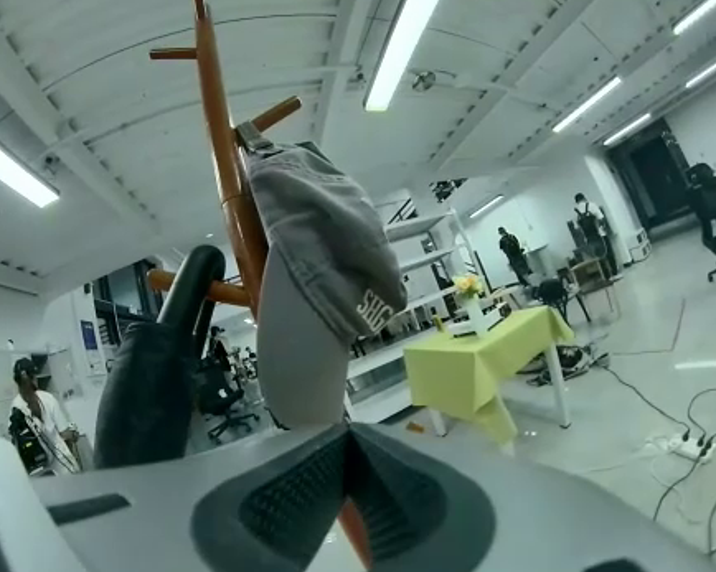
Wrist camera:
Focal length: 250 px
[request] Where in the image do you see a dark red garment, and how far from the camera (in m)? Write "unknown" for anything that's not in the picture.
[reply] unknown
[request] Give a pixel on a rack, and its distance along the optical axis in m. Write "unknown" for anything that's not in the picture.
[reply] (x=220, y=116), 0.22 m
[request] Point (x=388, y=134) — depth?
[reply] 2.57 m
